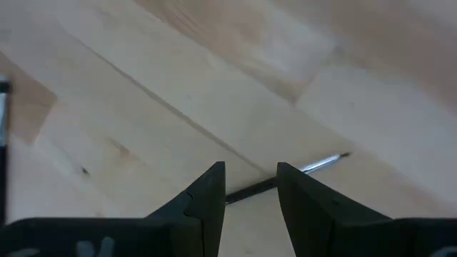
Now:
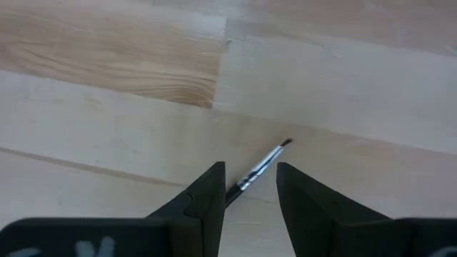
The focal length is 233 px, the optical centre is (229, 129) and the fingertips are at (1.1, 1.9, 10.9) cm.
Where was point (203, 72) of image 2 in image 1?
[301, 74]
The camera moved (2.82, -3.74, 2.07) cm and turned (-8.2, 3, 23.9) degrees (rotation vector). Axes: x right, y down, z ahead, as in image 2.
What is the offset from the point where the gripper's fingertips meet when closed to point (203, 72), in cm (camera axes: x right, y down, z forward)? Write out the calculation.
Same point in image 1: (301, 74)
Lens distortion: small
Without the rotation = (301, 74) rotated by (8.2, -3, -23.9) degrees = (255, 16)
Disparity in y = 16 - 72 = -56 px
Pixels from centre = 16 - 129 = -113 px
Depth = (focal length * move down - pixels from centre * move ahead) / disparity = (233 * (-3.74) - (-113) * 2.07) / (-56) = (-871.42 - (-233.91)) / (-56) = -637.51 / (-56) = 11.4 cm
Right of the camera = (x - centre x) * depth / focal length = (203 - 229) * 11.4 / 233 = -1.3 cm
Down from the camera = (y - centre y) * depth / focal length = (72 - 129) * 11.4 / 233 = -2.8 cm
From the fingertips = (right, down, depth) - fingertips = (-1.3, -2.8, 11.4) - (1.1, 1.9, 10.9) = (-2.4, -4.7, 0.5) cm
Between the fingers? no
